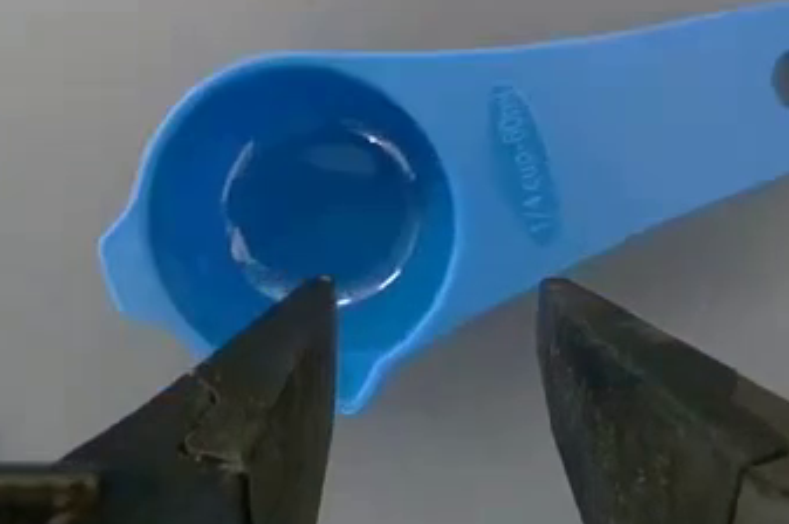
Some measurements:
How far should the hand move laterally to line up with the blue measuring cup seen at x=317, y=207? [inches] 0.8 left
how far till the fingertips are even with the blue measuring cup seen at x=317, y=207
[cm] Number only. 4.1
